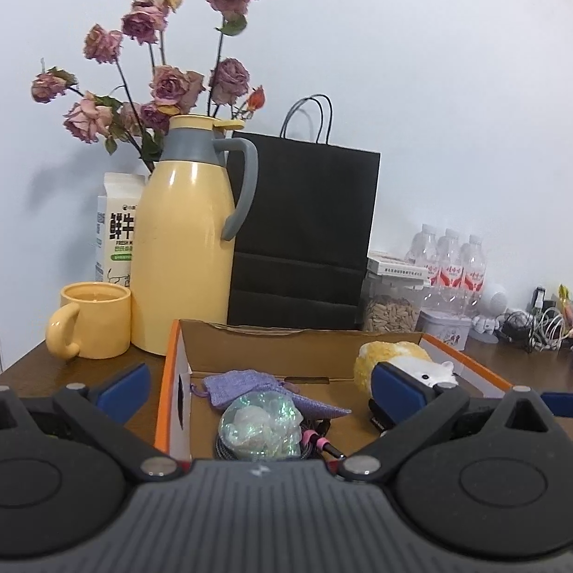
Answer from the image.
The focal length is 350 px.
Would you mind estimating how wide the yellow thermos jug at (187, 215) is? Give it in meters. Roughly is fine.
0.13 meters.

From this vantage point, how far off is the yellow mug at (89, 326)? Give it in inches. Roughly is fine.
15 inches.

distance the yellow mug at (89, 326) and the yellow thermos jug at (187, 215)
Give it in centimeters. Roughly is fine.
18 centimeters.

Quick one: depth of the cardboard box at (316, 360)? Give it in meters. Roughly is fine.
0.41 meters.

